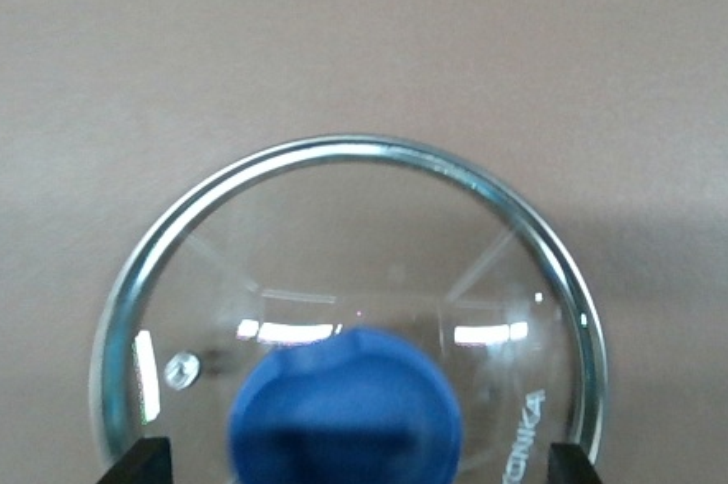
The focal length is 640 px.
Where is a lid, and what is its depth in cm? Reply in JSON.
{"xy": [356, 336], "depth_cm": 18.3}
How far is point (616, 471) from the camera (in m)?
0.227
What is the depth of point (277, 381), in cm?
17.5
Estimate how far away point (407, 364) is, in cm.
17.9
